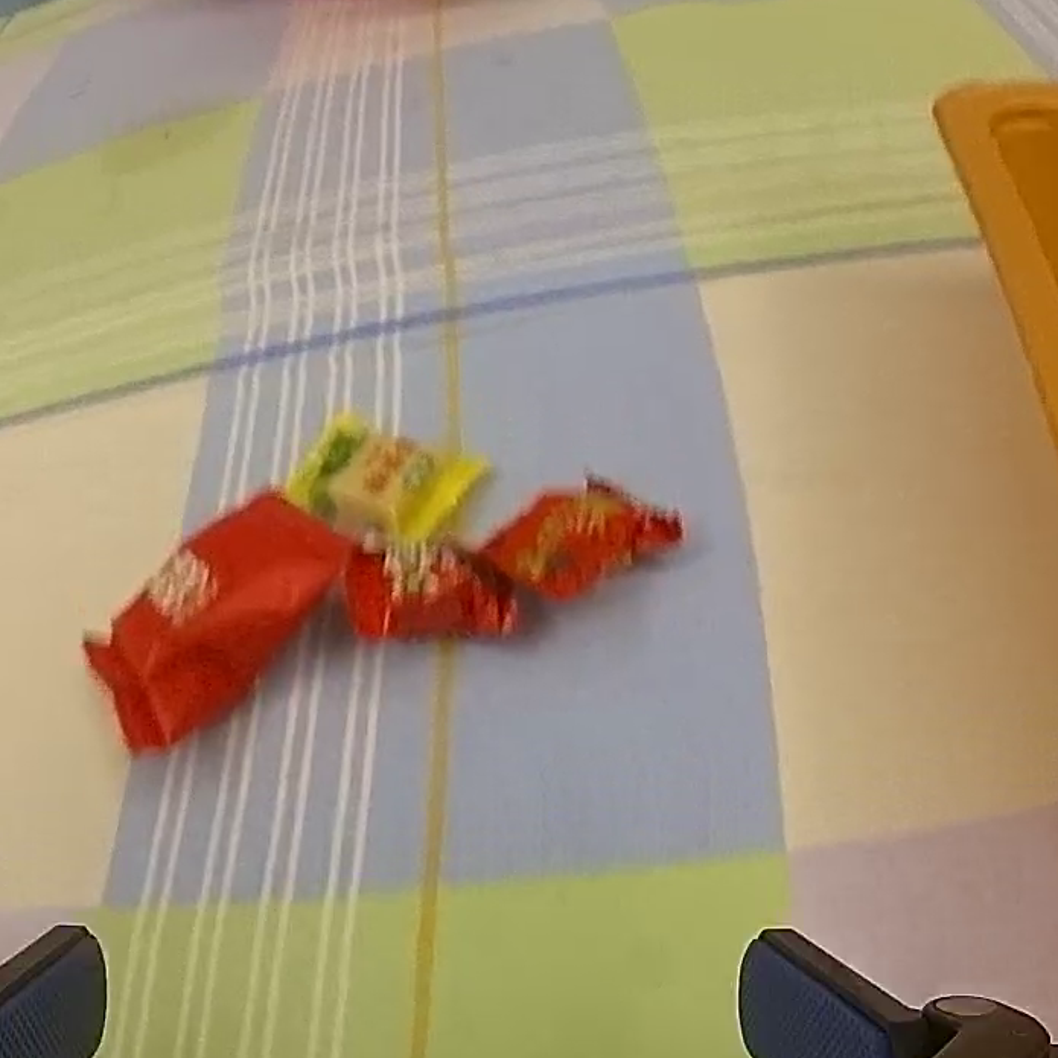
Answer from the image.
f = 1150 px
Operator: Which side of the frame should the arm head for if it wants to touch the yellow candy at column 363, row 480: right or left?
Robot: left
Operator: If I pad the canvas so the red packet at column 218, row 611 ends up centred, which side needs no padding, left or right?
Robot: right
Operator: Hit the red packet at column 218, row 611 sideways toward the farthest side edge of the frame. Which way is that, right or left?
Robot: right
